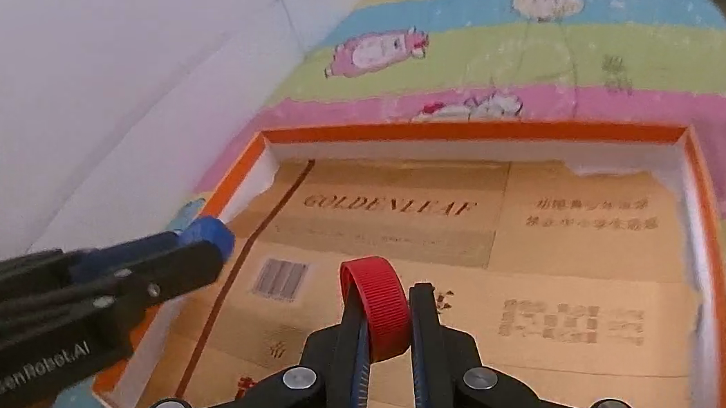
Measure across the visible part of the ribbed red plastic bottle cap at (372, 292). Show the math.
Real span ≈ 2.9 cm
Edges: (358, 258), (400, 355)
Span in the image = √((400 - 358)² + (355 - 258)²) = 106 px
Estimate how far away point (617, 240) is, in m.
0.198
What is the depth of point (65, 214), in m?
0.253
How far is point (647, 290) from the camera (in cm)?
17.3
